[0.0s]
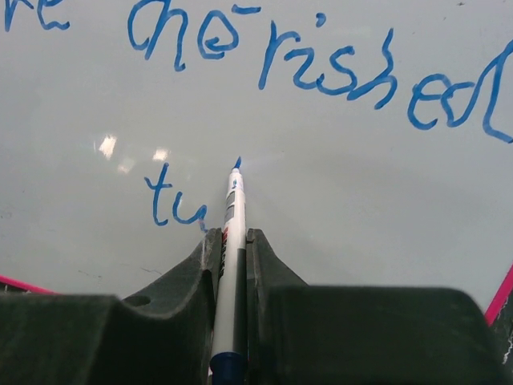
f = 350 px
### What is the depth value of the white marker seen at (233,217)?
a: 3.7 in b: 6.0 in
b

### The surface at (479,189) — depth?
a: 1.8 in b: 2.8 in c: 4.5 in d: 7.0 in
d

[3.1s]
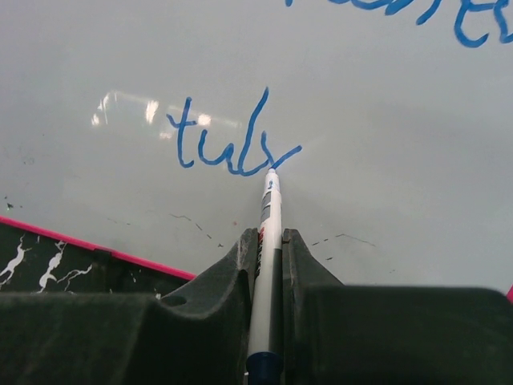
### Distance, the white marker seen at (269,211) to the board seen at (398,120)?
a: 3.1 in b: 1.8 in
a

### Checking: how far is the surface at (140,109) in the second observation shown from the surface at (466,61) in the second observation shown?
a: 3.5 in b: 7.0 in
b

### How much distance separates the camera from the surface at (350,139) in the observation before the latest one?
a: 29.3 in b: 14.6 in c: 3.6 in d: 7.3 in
d

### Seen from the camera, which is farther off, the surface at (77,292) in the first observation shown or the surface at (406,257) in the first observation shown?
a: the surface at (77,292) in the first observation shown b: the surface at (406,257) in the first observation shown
a

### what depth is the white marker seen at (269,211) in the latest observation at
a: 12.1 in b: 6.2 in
b

